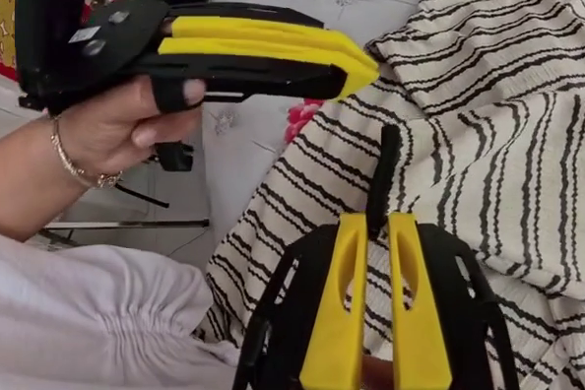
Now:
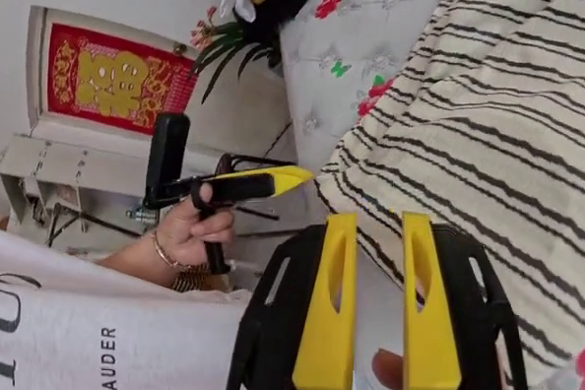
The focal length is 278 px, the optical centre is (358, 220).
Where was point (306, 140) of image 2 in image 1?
[219, 140]
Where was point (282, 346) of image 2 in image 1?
on the gripper
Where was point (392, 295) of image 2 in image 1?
hidden
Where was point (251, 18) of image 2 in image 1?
out of view
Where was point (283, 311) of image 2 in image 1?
on the gripper
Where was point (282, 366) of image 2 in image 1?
on the gripper
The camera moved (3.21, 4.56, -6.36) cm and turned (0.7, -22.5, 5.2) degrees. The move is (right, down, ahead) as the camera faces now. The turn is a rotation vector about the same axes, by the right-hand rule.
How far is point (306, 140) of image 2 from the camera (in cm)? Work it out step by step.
Same point in image 1: (219, 140)
Lens distortion: too large to triangulate
Depth by eye ≈ 49.5 cm
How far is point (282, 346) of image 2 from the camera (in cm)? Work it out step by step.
Same point in image 1: it moves with the camera, so can't triangulate
Depth by eye ≈ 6.8 cm
